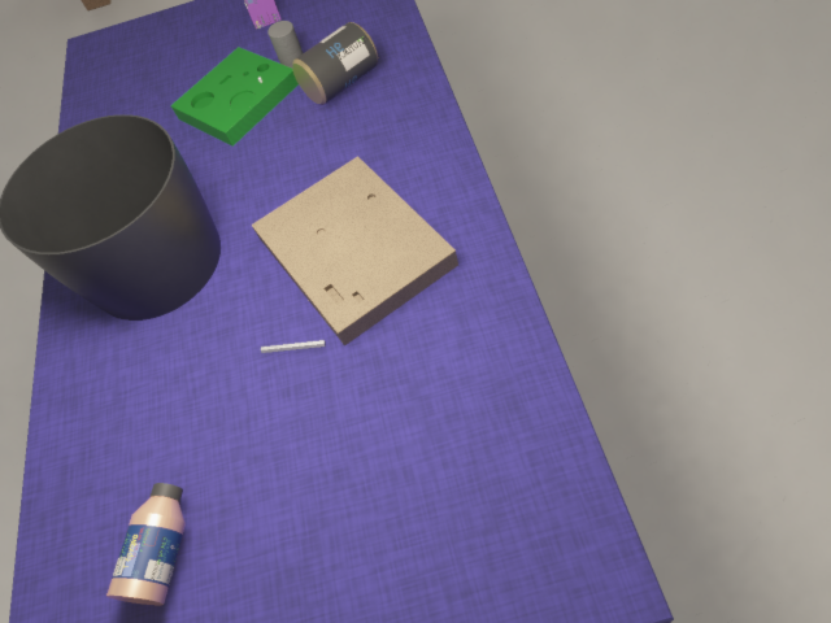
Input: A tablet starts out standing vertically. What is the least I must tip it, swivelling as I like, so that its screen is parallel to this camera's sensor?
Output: around 57°
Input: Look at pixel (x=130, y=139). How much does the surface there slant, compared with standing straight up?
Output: around 3°
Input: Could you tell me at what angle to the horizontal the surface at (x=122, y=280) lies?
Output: around 85°
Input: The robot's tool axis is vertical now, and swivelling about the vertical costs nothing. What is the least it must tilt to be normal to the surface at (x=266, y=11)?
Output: around 90°
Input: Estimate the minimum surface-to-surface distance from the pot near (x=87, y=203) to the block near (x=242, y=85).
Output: around 12.2 centimeters
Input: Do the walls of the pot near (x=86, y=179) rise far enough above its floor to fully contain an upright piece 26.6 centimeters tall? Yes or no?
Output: no
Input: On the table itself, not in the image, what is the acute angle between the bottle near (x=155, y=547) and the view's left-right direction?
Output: around 84°
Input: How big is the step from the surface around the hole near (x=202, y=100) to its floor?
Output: around 1.0 centimeters
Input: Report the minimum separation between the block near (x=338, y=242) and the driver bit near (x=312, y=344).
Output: around 1.4 centimeters
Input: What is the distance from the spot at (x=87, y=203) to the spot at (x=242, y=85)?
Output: around 29.8 centimeters
